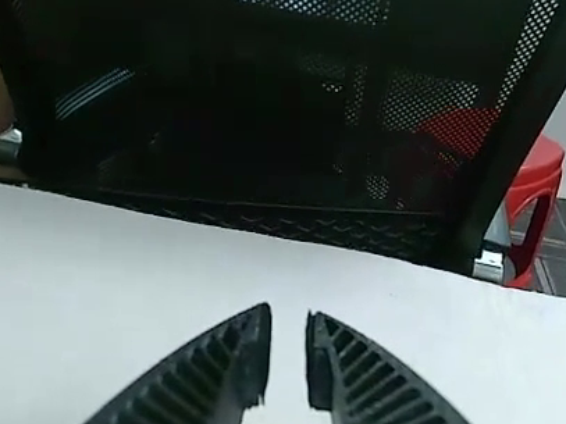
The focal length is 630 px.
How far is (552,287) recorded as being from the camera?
1.599 m

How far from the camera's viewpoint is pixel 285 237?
1.787ft

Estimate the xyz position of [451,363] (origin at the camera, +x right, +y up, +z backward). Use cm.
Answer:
(8.1, -7.3, -29.4)

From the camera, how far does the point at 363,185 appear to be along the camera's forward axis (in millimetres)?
523

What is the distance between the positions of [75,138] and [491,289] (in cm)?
38.2

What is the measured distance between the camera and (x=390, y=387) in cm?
10.7

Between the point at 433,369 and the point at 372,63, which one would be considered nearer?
the point at 433,369

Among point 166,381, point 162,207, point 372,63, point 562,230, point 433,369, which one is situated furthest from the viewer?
point 562,230

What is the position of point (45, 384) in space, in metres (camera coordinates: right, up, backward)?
(-0.095, -0.070, -0.255)

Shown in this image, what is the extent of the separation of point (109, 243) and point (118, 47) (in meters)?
0.195

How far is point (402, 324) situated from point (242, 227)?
0.859ft

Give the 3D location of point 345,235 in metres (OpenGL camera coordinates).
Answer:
(0.055, -0.021, -0.547)

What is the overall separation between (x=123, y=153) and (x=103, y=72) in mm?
79

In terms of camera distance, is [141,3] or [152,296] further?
[141,3]

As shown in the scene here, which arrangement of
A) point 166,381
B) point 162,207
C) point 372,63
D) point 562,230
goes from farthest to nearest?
1. point 562,230
2. point 162,207
3. point 372,63
4. point 166,381

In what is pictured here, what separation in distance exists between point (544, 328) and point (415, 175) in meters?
0.206

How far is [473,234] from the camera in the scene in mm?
532

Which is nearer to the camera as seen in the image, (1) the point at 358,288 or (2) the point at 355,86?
(1) the point at 358,288

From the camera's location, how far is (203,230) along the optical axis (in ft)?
1.174

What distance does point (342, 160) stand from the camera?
0.505m

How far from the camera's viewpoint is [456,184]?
50.7cm

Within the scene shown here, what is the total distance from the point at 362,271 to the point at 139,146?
272 mm

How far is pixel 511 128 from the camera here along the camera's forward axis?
445 mm
